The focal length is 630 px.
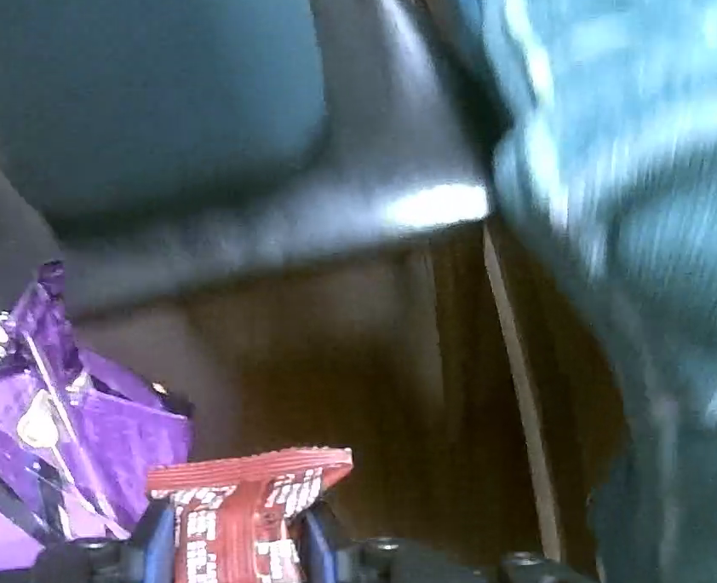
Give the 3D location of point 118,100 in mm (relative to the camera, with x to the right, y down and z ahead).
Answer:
(-112, -96, 284)

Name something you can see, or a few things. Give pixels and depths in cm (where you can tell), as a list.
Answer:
- teal checked cloth [707,198]: 21.2 cm
- purple wrapper [25,436]
- smaller red wrapper [243,539]: 11.4 cm

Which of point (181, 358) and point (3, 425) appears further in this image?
point (181, 358)

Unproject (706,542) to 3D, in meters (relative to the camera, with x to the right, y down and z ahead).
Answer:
(0.153, 0.099, 0.226)

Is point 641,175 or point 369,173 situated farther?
point 369,173

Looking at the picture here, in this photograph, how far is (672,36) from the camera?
0.263 metres

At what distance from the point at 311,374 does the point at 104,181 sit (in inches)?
20.81

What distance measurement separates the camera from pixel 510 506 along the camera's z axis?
26.77 inches

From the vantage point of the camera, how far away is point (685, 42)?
25.6 centimetres

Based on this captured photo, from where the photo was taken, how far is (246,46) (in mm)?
277

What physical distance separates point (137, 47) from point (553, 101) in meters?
0.192

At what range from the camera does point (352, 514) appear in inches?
27.51

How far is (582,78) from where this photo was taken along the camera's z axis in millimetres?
275

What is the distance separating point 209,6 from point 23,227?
231 millimetres

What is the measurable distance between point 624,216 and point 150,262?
25.8 cm

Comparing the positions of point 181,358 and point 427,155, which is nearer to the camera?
point 427,155

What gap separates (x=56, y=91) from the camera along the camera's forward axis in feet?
0.893

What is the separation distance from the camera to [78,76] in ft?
0.879
